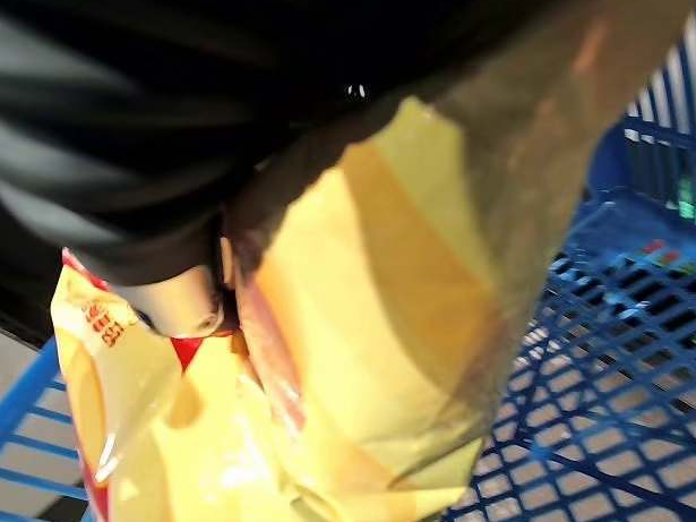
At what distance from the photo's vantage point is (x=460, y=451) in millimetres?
74

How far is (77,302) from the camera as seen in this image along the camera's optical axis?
116mm

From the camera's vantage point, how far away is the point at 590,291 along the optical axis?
0.27 meters

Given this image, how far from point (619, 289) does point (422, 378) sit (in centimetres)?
26.6

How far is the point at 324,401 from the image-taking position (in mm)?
67

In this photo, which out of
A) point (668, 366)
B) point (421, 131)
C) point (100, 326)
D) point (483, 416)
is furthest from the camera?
point (668, 366)

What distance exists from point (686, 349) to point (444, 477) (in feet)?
0.75

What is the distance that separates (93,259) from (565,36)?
8.1cm

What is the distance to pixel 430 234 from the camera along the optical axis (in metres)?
0.05

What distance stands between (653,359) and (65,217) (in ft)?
0.97

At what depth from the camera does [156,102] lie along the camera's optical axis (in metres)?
0.05

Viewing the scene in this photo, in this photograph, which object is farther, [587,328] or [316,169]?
[587,328]

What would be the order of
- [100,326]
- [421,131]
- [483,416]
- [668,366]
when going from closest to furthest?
[421,131], [483,416], [100,326], [668,366]

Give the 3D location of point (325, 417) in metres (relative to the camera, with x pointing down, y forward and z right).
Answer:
(0.030, 0.068, -0.004)

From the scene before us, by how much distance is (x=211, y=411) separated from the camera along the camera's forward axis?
0.09 meters

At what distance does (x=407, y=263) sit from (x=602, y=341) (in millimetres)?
255

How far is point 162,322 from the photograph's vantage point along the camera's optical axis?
0.07 metres

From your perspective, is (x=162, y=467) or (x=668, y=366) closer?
(x=162, y=467)

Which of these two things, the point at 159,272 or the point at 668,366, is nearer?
the point at 159,272

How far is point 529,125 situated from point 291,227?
38mm

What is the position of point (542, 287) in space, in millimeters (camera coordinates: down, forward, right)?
(5, 67, 35)

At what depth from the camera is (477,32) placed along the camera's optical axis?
0.06 metres

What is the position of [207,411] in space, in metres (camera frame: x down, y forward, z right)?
(0.038, 0.087, -0.036)
